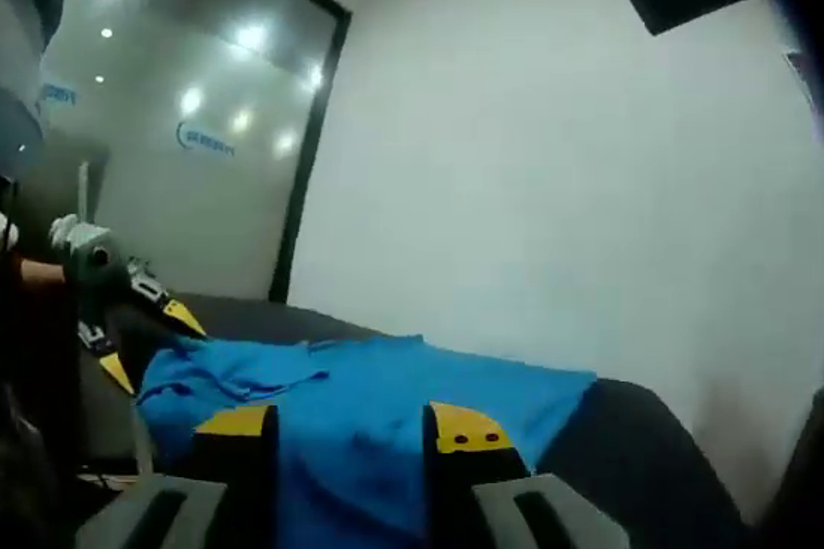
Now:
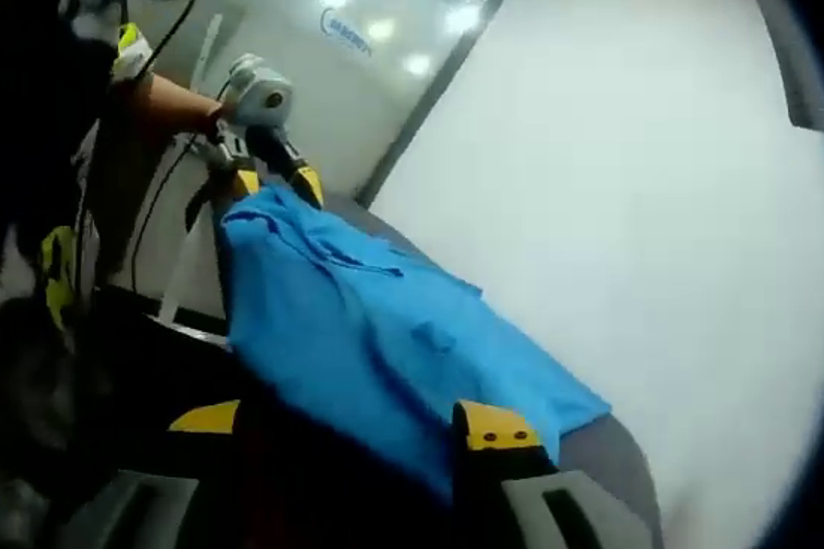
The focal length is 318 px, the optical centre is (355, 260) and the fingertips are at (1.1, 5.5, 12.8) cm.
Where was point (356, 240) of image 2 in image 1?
[272, 359]
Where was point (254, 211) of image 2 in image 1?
[159, 384]
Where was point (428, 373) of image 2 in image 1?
[377, 481]
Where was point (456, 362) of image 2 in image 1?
[406, 450]
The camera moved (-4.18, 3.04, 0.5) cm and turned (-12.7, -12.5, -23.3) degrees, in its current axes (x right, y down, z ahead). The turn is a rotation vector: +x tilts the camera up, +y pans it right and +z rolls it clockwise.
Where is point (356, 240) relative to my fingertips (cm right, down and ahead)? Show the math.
Same point in image 1: (272, 359)
Lens distortion: too large to triangulate
Depth ≈ 37.8 cm
Right of the camera = (x - centre x) · depth / focal length = (356 - 355) · 37.8 / 318 = 0.1 cm
Down from the camera = (y - centre y) · depth / focal length = (240 - 260) · 37.8 / 318 = -2.4 cm
From the fingertips = (right, down, depth) - fingertips = (0.1, -2.4, 37.8) - (1.1, 5.5, 12.8) = (-1.0, -7.9, 25.0) cm
Between the fingers? no
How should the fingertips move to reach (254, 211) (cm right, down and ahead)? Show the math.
Same point in image 1: (159, 384)
Lens distortion: too large to triangulate
Depth ≈ 26.6 cm
Right of the camera ≈ -8.8 cm
Down from the camera ≈ -4.3 cm
From the fingertips = (right, down, depth) - fingertips = (-8.8, -4.3, 26.6) - (1.1, 5.5, 12.8) = (-9.9, -9.8, 13.8) cm
Between the fingers? no
